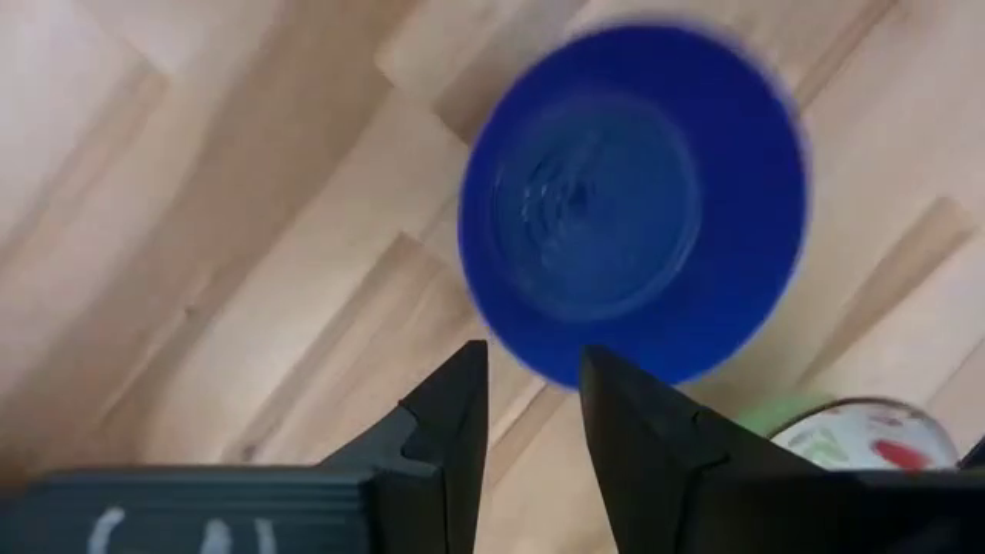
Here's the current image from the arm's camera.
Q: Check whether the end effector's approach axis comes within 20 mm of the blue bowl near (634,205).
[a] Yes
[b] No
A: [b]
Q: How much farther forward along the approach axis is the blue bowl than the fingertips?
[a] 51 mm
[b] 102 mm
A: [b]
